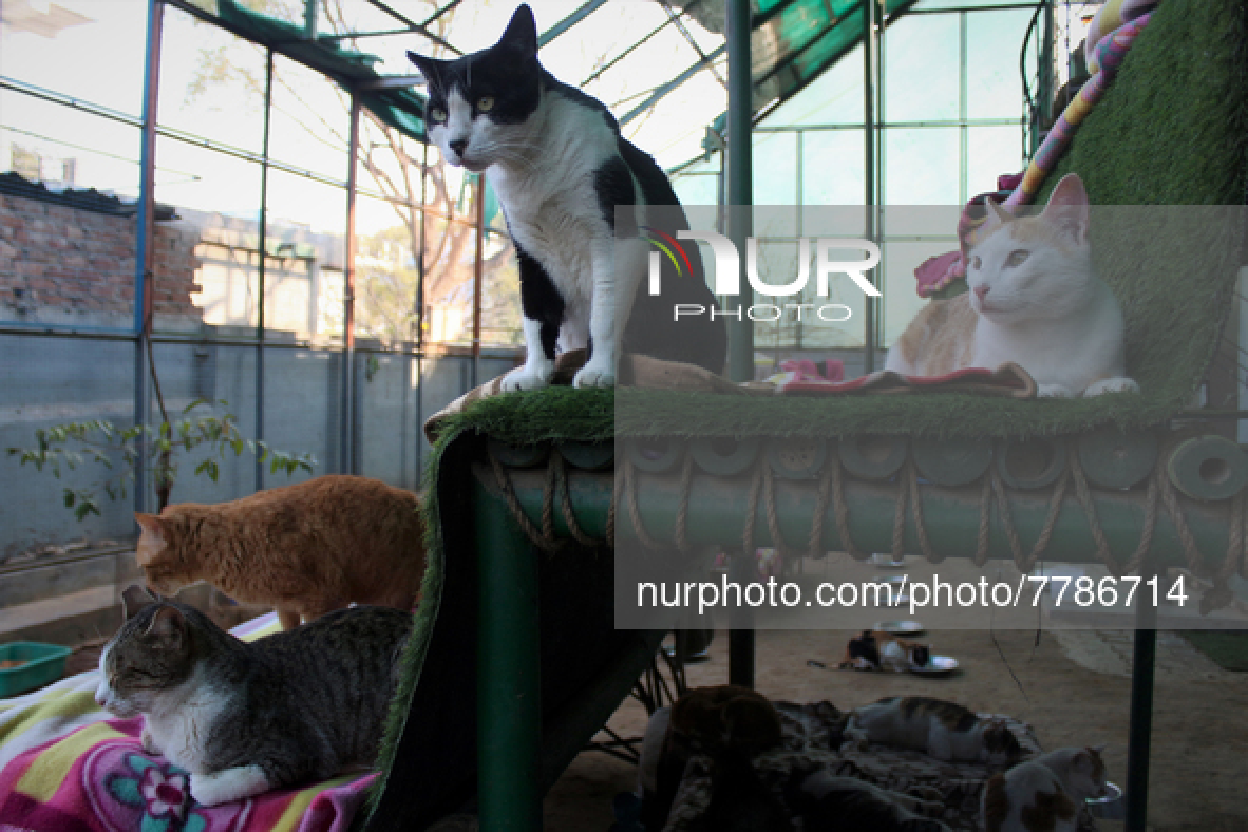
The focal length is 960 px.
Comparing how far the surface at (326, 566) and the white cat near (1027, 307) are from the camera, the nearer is the white cat near (1027, 307).
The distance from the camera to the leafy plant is 3.46 m.
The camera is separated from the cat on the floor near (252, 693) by 1.24 m.
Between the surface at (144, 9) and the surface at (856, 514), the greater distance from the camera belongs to the surface at (144, 9).
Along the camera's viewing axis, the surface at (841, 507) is 0.96 m out.
